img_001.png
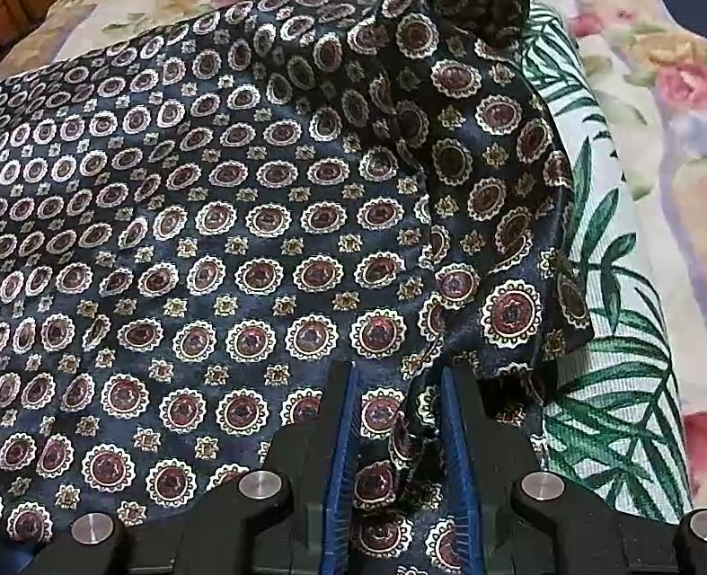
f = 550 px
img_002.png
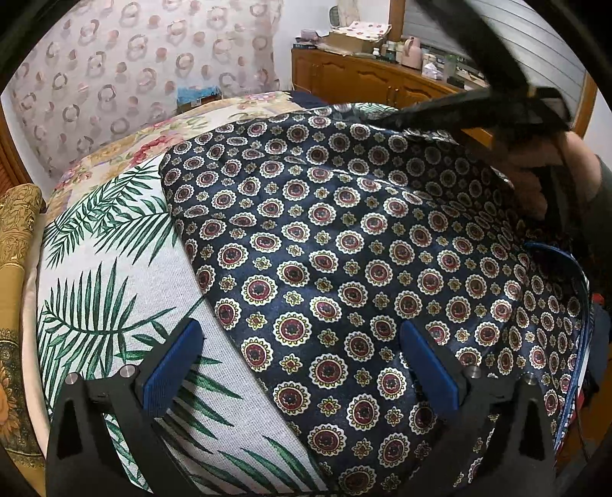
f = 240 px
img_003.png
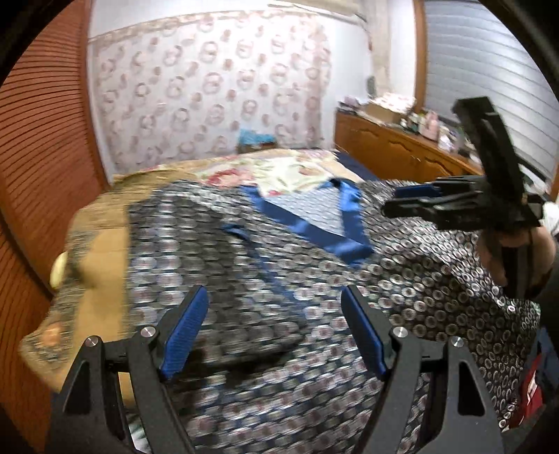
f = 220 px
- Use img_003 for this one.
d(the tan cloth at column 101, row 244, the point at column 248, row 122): 1.98 meters
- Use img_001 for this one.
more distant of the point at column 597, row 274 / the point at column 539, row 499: the point at column 597, row 274
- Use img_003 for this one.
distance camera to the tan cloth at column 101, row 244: 0.18 meters
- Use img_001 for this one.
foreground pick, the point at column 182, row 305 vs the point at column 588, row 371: the point at column 588, row 371
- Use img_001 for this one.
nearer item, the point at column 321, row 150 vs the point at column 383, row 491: the point at column 383, row 491
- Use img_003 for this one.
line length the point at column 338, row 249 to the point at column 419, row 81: 2.17 meters
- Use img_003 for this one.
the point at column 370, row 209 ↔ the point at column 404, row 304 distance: 0.19 meters
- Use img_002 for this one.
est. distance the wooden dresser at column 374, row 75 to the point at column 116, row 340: 1.68 meters
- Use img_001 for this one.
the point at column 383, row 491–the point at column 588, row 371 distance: 0.07 meters
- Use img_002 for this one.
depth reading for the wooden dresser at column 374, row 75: 1.12 meters
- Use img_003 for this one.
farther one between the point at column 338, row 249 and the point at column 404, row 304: the point at column 338, row 249
